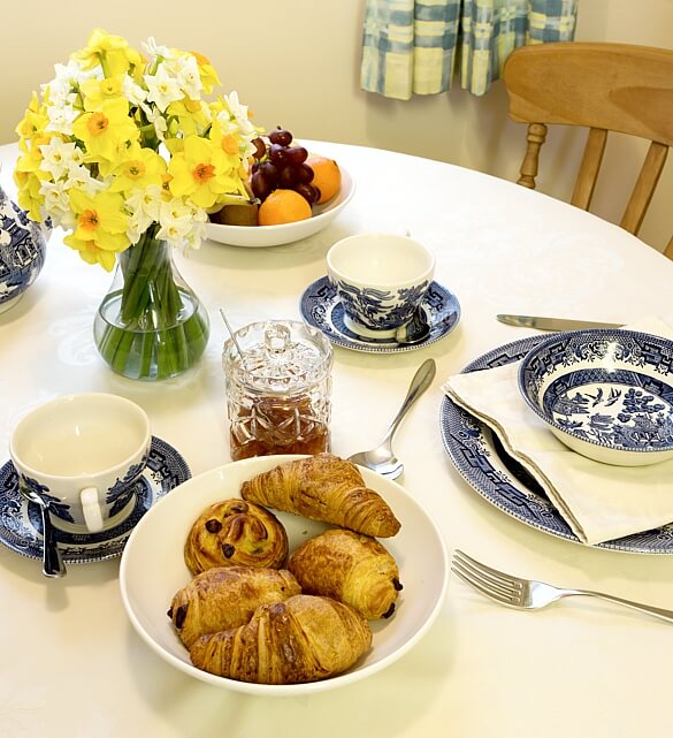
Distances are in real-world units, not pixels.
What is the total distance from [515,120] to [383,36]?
0.49 meters

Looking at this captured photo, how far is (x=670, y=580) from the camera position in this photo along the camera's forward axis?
77cm

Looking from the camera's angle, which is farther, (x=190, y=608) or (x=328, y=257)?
(x=328, y=257)

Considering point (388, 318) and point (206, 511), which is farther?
point (388, 318)

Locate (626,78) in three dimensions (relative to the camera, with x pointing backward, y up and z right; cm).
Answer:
(-162, 53, 53)

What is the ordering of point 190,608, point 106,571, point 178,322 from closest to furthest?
point 190,608 < point 106,571 < point 178,322

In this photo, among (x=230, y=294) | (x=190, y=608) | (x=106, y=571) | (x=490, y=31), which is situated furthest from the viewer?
(x=490, y=31)

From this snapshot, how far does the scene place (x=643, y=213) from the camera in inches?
67.3

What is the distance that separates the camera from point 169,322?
1002mm

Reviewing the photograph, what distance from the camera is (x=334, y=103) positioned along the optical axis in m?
2.33

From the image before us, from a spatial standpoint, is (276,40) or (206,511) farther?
(276,40)

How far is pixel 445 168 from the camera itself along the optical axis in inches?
60.6

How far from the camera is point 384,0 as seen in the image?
2.05 m

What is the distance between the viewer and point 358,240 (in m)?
1.14

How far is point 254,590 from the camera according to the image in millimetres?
663

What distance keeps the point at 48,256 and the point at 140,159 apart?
0.49m

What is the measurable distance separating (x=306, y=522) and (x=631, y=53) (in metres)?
1.21

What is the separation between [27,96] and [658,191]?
5.27 feet

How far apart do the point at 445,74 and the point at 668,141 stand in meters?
0.75

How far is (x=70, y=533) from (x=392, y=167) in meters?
0.95

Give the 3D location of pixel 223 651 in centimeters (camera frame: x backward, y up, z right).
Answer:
(-62, -20, -8)

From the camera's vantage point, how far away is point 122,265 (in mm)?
968

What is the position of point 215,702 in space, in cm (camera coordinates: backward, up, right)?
(-67, -25, -9)
